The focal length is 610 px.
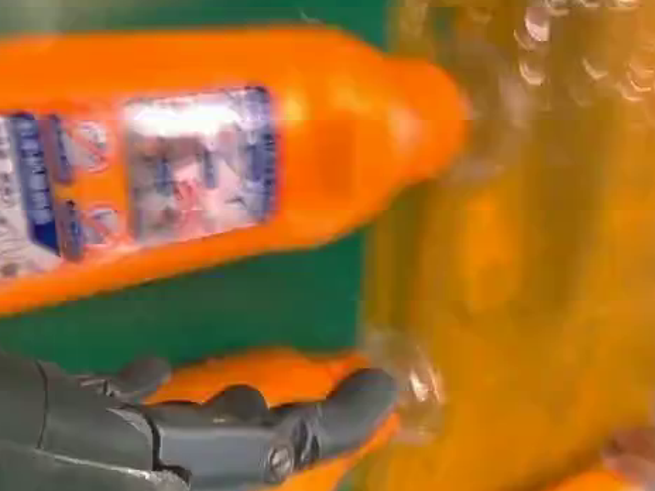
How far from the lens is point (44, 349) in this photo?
25.7cm

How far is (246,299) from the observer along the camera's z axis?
31.1 centimetres

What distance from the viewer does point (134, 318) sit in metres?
0.28

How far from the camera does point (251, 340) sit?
322 mm

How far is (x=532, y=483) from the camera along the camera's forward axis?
531mm

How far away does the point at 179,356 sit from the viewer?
30.1 cm
